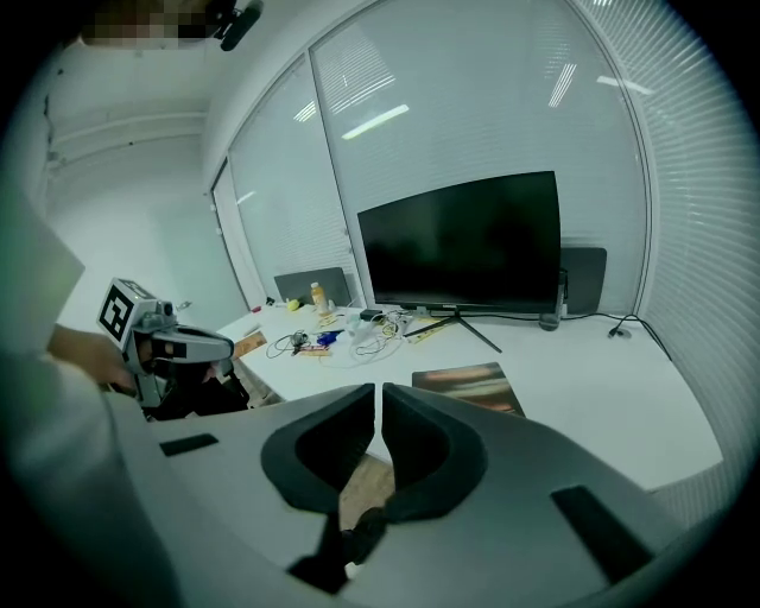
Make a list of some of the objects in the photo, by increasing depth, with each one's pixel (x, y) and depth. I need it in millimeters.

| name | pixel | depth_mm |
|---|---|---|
| black curved monitor | [489, 244] | 419 |
| blue plastic object | [325, 339] | 703 |
| black cable | [299, 339] | 743 |
| white cable | [392, 318] | 748 |
| orange juice bottle | [318, 296] | 948 |

